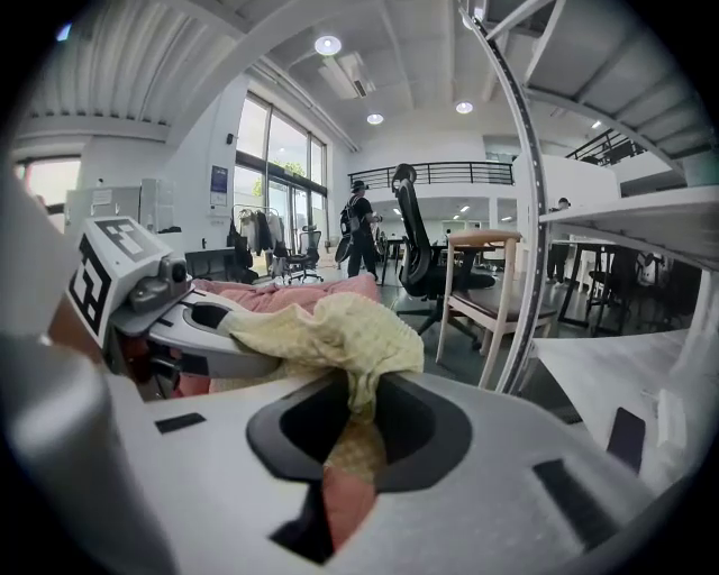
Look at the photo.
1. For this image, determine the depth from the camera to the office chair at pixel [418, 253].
102.6 centimetres
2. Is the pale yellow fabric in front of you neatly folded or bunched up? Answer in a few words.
Bunched up
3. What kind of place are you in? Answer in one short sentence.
I am in a large, bright indoor workspace with white walls and tall windows.
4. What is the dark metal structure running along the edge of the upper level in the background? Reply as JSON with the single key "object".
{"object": "railing"}
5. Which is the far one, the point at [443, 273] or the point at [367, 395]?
The point at [443, 273]
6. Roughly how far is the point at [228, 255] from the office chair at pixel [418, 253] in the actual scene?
283.2 centimetres
